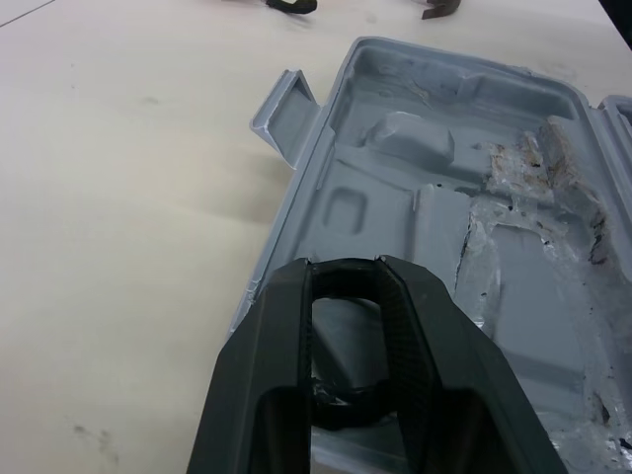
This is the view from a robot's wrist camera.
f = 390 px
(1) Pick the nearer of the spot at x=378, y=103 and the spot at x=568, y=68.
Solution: spot at x=378, y=103
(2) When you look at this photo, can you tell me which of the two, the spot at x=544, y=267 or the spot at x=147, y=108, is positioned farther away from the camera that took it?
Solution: spot at x=147, y=108
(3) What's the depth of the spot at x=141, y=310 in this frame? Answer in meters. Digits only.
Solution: 0.108
